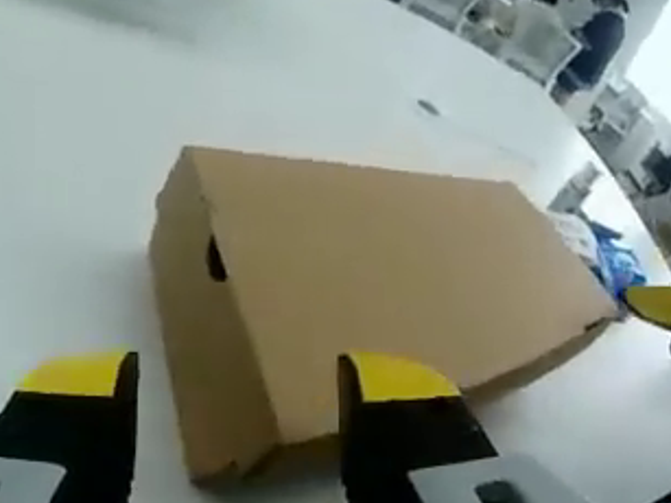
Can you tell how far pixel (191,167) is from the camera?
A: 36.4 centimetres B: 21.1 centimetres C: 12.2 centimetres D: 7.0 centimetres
B
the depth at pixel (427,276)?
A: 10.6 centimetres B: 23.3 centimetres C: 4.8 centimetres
B
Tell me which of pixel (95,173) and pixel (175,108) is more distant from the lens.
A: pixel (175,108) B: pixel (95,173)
A
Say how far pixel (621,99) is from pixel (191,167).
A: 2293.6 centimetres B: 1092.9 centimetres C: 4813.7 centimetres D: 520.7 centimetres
D
